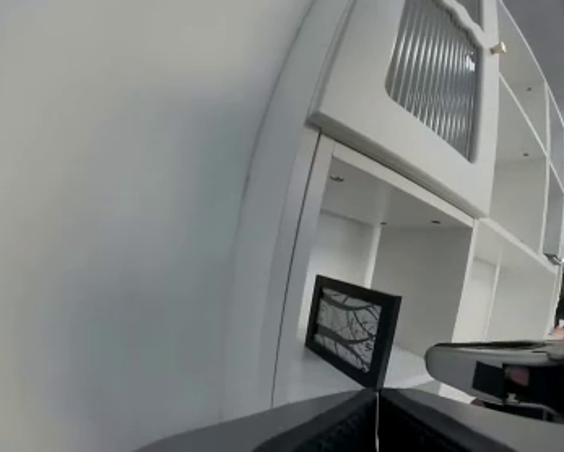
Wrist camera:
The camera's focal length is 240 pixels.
Can you tell how far point (337, 267) is from the camera, in centimetres? Use a full sentence.
Point (337, 267) is at a depth of 48.7 cm.
What distance separates point (171, 210) from the camera, in centimetres? Use a full sentence.
The depth at point (171, 210) is 39.0 cm.
the depth at point (451, 70), in centimetres? Use a full sentence.
From the viewpoint of this photo, point (451, 70) is 26.5 cm away.
